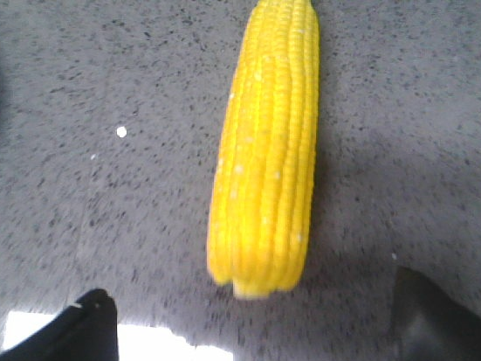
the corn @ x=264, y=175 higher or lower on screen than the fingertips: higher
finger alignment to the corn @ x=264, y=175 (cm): right by 0.4, up by 1.0
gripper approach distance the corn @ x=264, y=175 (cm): 9.8
